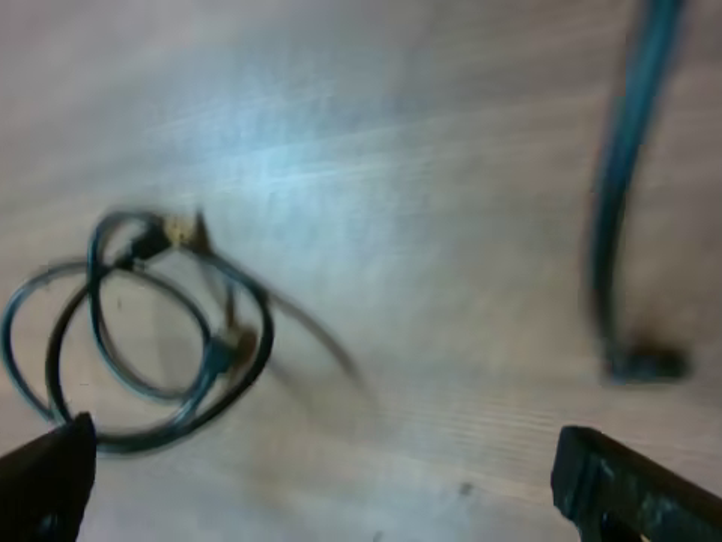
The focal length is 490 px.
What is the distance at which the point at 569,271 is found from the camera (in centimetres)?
16.9

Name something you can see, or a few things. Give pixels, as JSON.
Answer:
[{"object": "coiled strand", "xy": [142, 362]}]

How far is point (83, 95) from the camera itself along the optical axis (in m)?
0.277

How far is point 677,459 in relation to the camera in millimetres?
163

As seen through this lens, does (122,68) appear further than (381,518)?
Yes

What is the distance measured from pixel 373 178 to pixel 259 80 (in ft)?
0.238

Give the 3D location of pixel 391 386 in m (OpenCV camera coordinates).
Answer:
(0.013, 0.049, 0.208)

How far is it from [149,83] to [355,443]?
8.27 inches

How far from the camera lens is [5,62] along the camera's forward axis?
312mm

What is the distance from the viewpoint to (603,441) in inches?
3.40

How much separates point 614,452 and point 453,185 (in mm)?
118

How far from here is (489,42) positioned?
16.9cm

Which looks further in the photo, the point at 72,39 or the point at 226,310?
the point at 72,39

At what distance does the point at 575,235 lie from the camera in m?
0.166

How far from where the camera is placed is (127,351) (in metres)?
0.294

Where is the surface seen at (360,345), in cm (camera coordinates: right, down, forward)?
(-0.1, 3.2, 21.3)

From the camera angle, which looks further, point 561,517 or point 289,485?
point 289,485

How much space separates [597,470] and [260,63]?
7.86 inches
